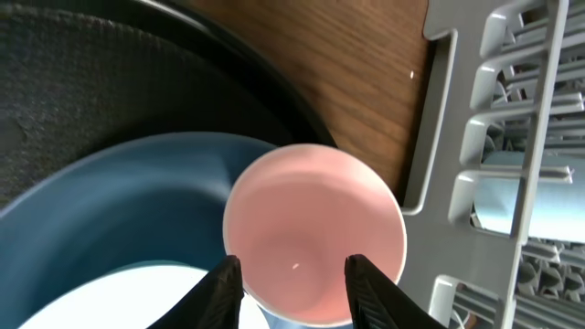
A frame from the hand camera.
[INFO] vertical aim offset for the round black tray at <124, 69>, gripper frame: 4.8 cm up.
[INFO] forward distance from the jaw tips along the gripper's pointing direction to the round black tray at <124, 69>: 9.6 cm.
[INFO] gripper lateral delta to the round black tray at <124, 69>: 9.2 cm left.
